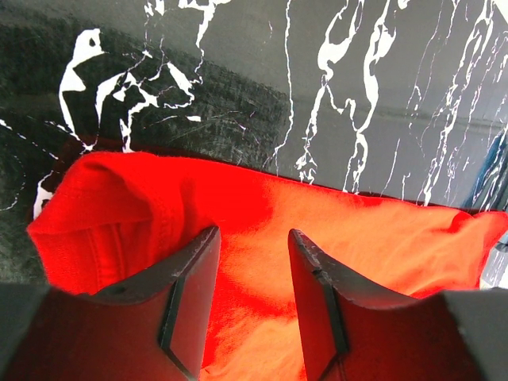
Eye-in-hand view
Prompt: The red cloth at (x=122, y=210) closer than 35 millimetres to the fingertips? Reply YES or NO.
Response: NO

